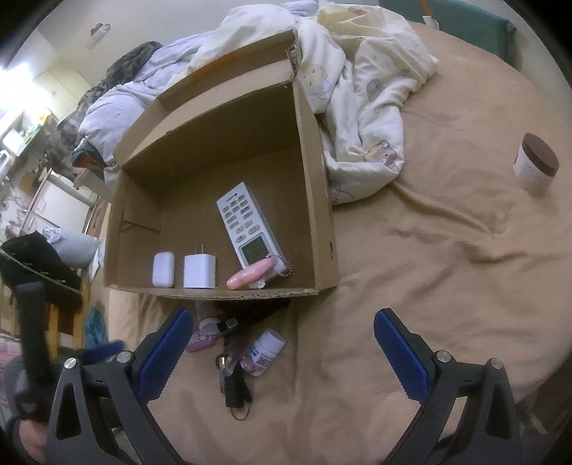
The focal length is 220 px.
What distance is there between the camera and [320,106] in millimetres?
247

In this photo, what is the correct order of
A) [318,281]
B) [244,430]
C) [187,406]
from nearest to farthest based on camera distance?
[318,281] → [244,430] → [187,406]

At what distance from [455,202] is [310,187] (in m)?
0.184

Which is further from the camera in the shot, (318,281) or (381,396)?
(381,396)

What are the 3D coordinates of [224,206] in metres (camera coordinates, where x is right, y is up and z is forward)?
(-0.075, 0.052, 0.263)

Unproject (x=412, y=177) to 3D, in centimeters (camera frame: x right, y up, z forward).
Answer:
(15.3, 8.5, 22.3)

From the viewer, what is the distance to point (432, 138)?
0.229m

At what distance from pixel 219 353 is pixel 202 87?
0.428 m

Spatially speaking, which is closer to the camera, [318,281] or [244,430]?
[318,281]

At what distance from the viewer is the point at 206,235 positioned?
0.290 meters

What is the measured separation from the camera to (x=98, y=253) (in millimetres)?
1406

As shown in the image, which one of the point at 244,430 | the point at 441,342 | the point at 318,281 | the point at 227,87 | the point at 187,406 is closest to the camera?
the point at 318,281

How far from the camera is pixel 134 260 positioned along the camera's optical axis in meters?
0.277

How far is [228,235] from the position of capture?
0.907ft

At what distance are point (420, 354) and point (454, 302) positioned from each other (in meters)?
0.146

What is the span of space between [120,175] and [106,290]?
1.413 m

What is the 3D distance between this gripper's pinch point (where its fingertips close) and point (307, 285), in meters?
0.096

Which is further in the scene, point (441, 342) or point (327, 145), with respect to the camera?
point (327, 145)

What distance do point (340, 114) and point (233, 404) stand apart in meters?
0.368

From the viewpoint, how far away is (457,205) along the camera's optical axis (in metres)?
0.187

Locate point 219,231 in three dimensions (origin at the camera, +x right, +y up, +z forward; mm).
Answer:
(-87, 23, 283)

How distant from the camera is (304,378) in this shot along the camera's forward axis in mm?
186

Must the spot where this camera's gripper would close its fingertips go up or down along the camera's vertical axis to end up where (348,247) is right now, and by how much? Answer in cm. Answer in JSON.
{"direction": "up", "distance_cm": 3.8}

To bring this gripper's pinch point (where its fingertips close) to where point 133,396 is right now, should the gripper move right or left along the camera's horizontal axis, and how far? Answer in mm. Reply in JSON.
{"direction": "left", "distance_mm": 47}

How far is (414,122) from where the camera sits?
0.815 ft

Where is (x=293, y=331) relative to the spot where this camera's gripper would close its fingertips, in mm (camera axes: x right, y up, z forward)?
(8, -47, 80)

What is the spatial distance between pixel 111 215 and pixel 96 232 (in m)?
2.162
